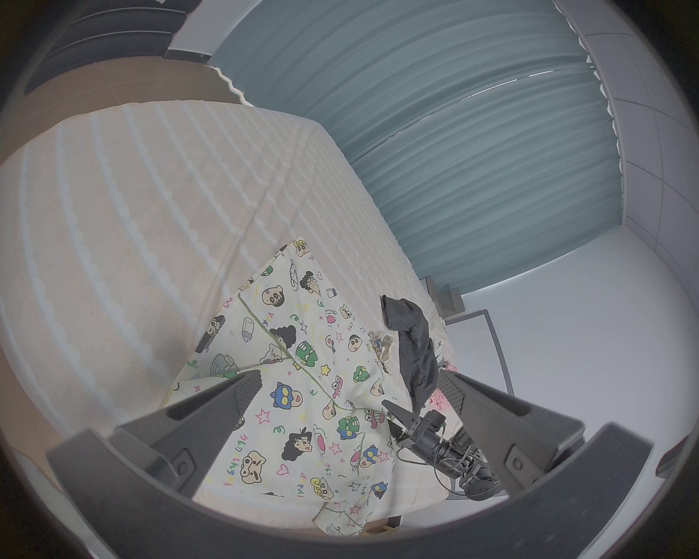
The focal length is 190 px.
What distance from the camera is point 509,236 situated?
1358 mm

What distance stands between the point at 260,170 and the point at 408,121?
3.891 ft

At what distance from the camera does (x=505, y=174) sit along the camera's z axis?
1059mm

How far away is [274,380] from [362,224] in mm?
759

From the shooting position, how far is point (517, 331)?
1201 mm

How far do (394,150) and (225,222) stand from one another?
1323 mm

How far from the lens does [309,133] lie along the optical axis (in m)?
0.763

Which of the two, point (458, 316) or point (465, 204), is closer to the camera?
point (465, 204)

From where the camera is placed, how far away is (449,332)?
1.619 metres

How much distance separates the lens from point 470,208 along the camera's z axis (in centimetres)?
130.6

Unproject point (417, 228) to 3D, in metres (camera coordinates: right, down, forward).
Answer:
(0.580, -0.440, 1.527)

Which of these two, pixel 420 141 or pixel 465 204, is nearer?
pixel 420 141

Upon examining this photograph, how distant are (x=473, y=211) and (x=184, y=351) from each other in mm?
1786

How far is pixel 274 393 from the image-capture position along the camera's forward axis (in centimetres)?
25.2

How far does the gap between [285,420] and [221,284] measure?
0.772ft

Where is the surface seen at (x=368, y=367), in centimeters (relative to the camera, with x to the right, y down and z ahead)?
(5.1, 22.6, 46.0)

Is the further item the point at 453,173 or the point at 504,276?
the point at 504,276

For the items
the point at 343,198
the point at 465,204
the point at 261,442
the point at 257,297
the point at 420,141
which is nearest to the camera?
the point at 261,442

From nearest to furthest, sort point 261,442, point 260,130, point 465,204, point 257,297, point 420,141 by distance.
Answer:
point 261,442 < point 257,297 < point 260,130 < point 420,141 < point 465,204

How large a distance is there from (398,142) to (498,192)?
88.4cm

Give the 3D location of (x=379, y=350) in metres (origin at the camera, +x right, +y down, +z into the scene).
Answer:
(0.089, 0.205, 0.520)

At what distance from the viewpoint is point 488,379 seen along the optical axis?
1.091 meters

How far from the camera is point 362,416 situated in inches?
14.82
